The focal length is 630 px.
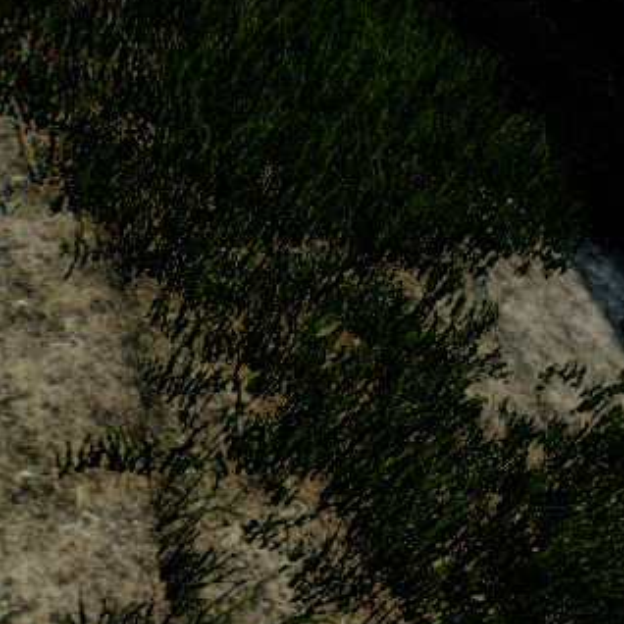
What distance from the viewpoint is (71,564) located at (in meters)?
2.62

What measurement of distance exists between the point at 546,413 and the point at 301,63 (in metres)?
4.04

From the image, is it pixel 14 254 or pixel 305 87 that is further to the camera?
pixel 305 87

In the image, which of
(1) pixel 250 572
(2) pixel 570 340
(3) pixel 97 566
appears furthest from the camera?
(2) pixel 570 340

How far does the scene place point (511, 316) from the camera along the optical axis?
5555mm

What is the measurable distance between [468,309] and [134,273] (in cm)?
275

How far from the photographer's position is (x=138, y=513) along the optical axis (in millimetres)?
2884

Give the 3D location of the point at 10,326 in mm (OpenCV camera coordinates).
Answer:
(-1434, 108, 3345)

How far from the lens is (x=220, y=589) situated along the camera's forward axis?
9.06 feet

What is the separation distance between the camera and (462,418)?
13.6 feet

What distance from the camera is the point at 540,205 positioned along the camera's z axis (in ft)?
22.6

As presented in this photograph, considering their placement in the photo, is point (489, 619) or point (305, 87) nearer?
point (489, 619)

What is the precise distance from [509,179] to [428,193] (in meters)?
2.15

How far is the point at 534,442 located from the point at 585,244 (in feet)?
13.3

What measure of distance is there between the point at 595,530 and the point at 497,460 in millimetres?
973

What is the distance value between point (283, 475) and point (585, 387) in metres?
3.26

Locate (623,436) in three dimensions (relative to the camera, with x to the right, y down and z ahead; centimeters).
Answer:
(243, 97, 450)

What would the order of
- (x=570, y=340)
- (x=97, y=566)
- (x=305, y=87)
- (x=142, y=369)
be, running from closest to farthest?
(x=97, y=566) → (x=142, y=369) → (x=570, y=340) → (x=305, y=87)

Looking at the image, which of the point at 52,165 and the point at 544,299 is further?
the point at 544,299

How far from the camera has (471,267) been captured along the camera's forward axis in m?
5.70

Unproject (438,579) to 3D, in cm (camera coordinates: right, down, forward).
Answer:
(64, 135, 294)

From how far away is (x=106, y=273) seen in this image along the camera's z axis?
386 centimetres

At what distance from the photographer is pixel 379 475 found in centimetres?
338
